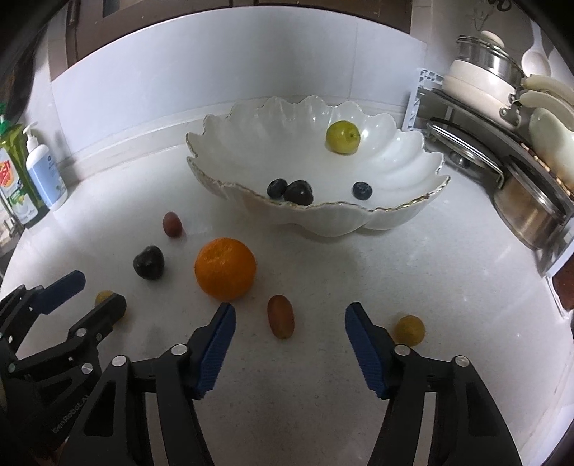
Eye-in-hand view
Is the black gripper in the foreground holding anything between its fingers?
No, the gripper's fingers are open and not gripping anything.
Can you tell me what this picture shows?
It shows black robotic grippers over a white surface with scattered fruits, a white bowl with wavy edges holding more fruit, and bottles and cookware around the sides.
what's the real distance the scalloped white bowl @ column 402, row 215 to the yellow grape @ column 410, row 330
Between the scalloped white bowl @ column 402, row 215 and the yellow grape @ column 410, row 330, the distance is 8.0 cm.
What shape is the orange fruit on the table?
The orange fruit is round, like a ball.
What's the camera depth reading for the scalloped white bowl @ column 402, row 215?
The image puts the scalloped white bowl @ column 402, row 215 at a depth of 14.2 cm.
